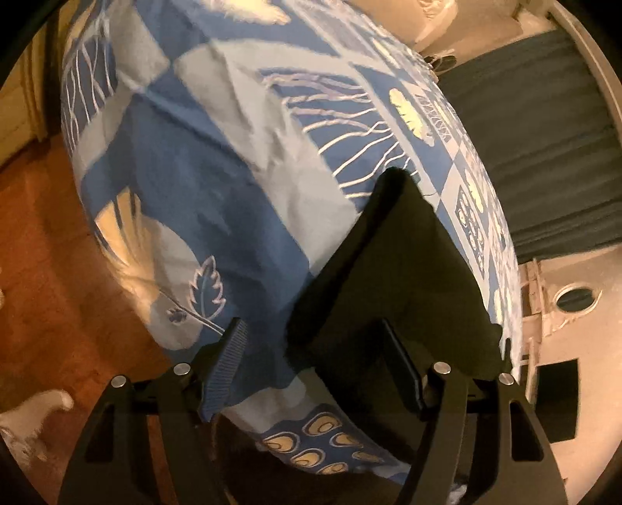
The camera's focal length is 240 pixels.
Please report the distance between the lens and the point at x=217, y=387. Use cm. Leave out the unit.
7.0

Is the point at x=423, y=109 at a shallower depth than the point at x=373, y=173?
No.

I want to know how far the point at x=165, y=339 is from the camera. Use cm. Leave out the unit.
14.7

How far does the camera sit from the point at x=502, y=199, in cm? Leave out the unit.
220.2

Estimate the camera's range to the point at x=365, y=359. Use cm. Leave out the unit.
12.2

